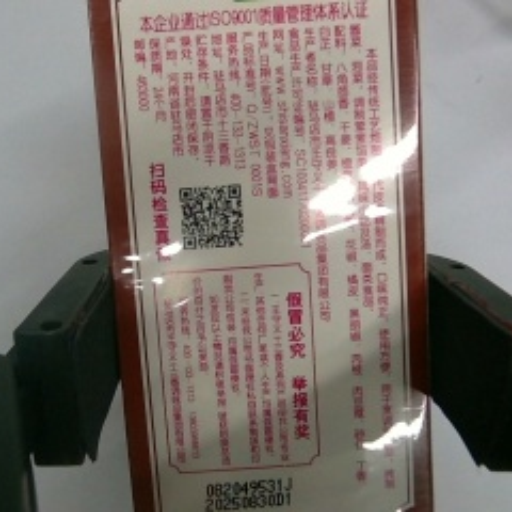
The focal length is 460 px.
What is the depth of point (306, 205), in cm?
7.5
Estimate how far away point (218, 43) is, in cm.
7.2
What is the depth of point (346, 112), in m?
0.07
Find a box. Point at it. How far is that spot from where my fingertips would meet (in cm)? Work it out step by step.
Where the fingertips would meet: pixel (261, 287), depth ≈ 11.4 cm
Box: pixel (257, 107), depth ≈ 7.3 cm
Forward = object depth - fingertip depth = 7.3 - 11.4 = -4.1 cm
Right of the fingertips ≈ -0.4 cm
Down from the fingertips ≈ -3.1 cm
Distance = √(forward² + right² + down²) = √((-4.1)² + (-0.4)² + (-3.1)²) = 5.2 cm
